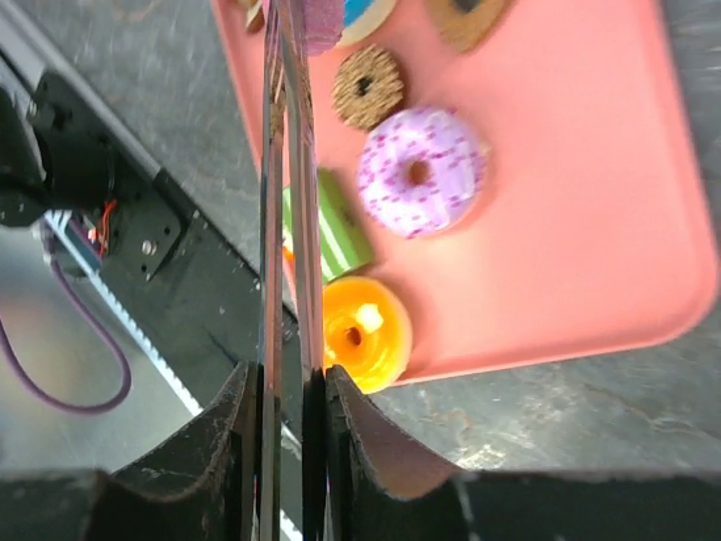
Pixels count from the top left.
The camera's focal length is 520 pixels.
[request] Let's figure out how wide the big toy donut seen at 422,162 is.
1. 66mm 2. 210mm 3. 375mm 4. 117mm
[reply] 1
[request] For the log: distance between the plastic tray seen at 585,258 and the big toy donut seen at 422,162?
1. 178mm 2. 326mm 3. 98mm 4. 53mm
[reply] 3
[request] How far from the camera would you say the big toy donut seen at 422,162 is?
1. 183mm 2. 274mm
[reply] 2
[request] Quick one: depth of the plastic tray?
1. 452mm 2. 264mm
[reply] 2
